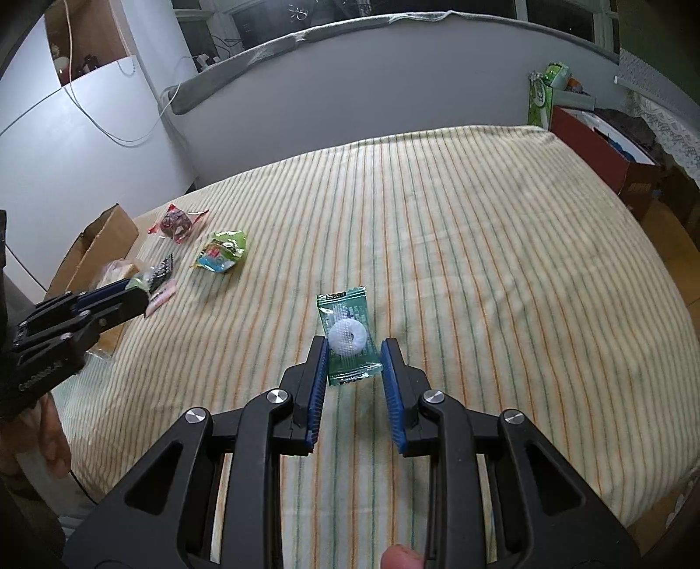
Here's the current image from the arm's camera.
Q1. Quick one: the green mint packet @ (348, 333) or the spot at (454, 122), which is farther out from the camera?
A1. the spot at (454, 122)

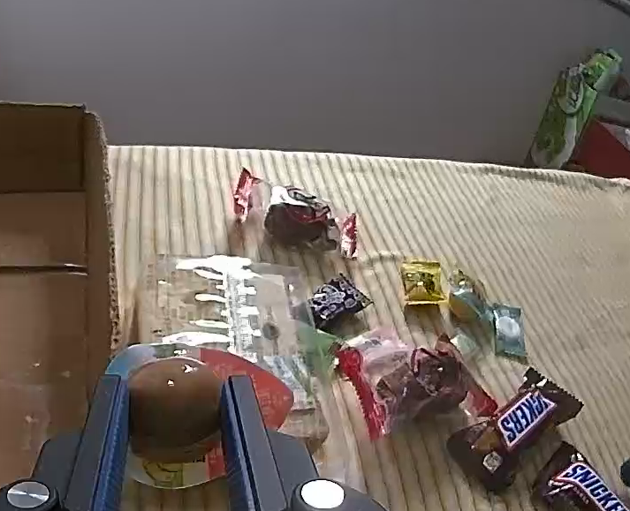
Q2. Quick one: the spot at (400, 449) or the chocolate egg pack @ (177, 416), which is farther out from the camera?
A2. the spot at (400, 449)

